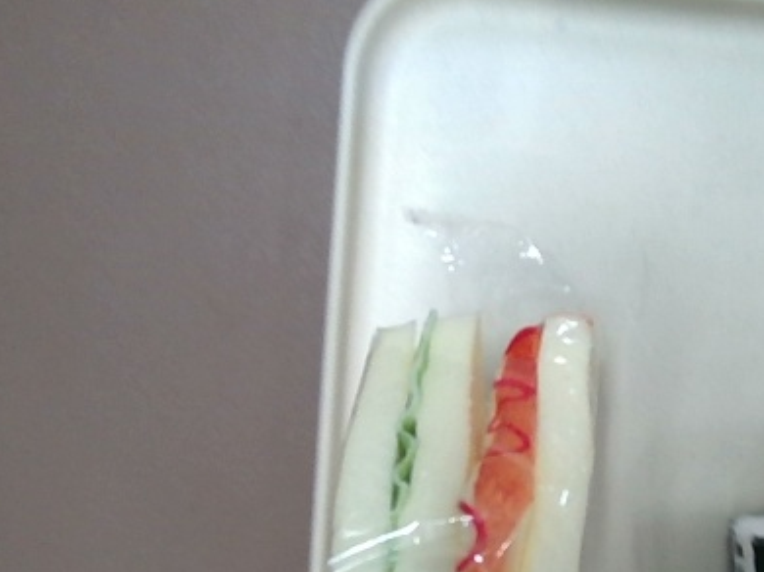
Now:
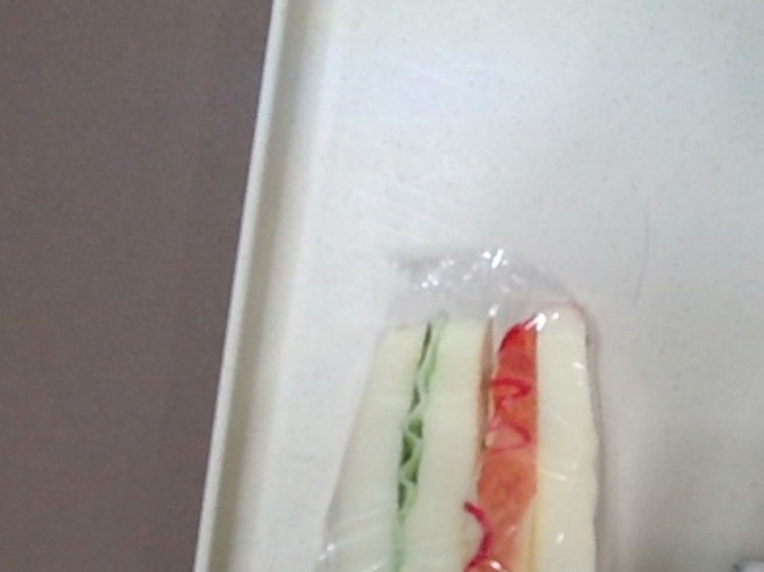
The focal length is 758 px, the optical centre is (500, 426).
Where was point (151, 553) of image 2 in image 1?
[269, 546]
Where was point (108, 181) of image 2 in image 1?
[209, 253]
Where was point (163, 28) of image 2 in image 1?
[245, 126]
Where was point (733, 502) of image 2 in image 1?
[725, 471]
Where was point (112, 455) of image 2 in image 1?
[230, 471]
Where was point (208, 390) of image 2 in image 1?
[304, 414]
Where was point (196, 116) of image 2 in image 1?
[278, 196]
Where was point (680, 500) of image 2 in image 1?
[684, 472]
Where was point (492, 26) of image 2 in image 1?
[513, 110]
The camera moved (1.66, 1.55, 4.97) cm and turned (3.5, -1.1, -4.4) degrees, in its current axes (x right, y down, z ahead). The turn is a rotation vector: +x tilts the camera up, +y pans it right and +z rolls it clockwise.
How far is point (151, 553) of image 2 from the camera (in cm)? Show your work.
Match in image 1: (269, 546)
Lens distortion: small
Corrected for the turn = (269, 546) rotated by (-3.5, 1.1, 4.4) degrees = (272, 575)
Parallax in x = 272 - 151 = 121 px
Pixels from centre = 272 - 500 = -228 px
Depth = (focal length * move right - pixels from centre * move ahead) / parallax = (758 * 1.66 - (-228) * 4.97) / 121 = (1258.28 - (-1133.16)) / 121 = 2391.44 / 121 = 19.8 cm
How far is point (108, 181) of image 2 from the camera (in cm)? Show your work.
Match in image 1: (209, 253)
Lens distortion: small
Corrected for the turn = (209, 253) rotated by (-3.5, 1.1, 4.4) degrees = (241, 281)
Parallax in x = 241 - 108 = 133 px
Pixels from centre = 241 - 500 = -259 px
Depth = (focal length * move right - pixels from centre * move ahead) / parallax = (758 * 1.66 - (-259) * 4.97) / 133 = (1258.28 - (-1287.23)) / 133 = 2545.51 / 133 = 19.1 cm
